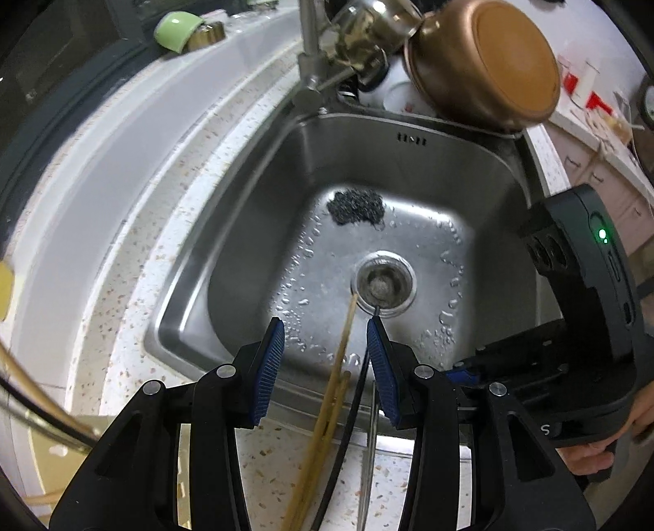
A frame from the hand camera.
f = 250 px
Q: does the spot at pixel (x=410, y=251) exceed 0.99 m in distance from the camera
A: no
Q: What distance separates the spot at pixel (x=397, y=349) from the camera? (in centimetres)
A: 9.4 cm
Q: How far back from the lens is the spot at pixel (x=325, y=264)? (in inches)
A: 17.1 in
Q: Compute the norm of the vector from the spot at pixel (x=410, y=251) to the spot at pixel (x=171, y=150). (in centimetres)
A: 40.4 cm
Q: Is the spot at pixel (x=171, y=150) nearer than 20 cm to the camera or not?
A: no
